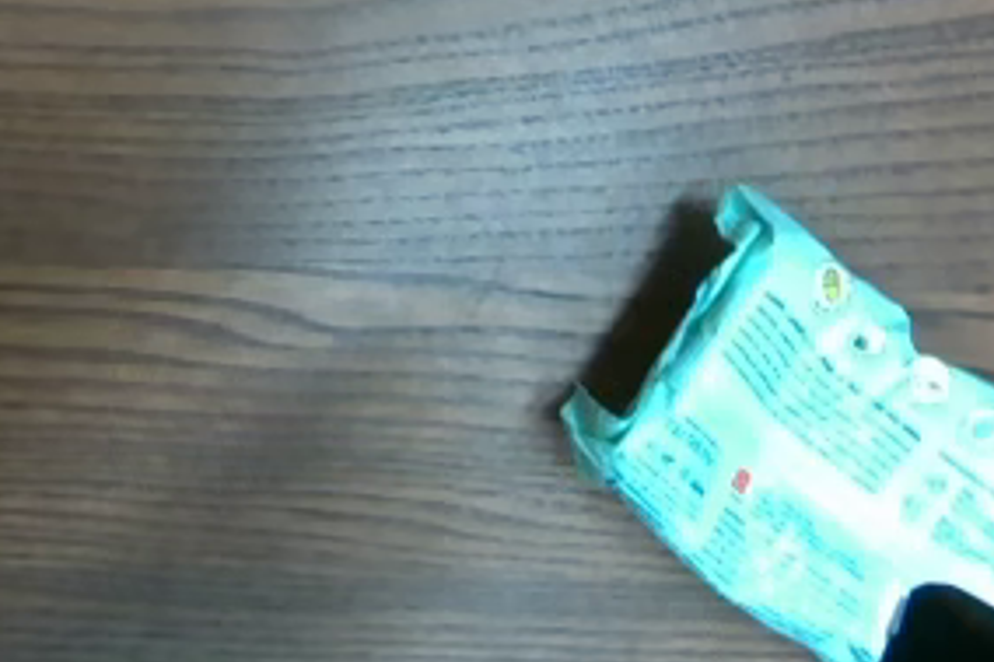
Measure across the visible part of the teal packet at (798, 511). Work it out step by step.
True size ≈ 6.8 cm
Edge pixels: (732, 598), (921, 355)
Size in pixels = √((921 − 732)² + (598 − 355)²) = 308 px
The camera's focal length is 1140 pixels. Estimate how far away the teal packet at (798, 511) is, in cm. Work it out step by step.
Depth = focal length × true size / size in pixels = 1140 × 6.8 / 308 = 25.2 cm
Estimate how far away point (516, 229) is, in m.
0.27
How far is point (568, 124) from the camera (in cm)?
27.1
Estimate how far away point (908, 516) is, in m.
0.25
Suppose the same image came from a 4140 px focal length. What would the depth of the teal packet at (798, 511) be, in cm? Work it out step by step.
Depth = focal length × true size / size in pixels = 4140 × 6.8 / 308 = 91.4 cm
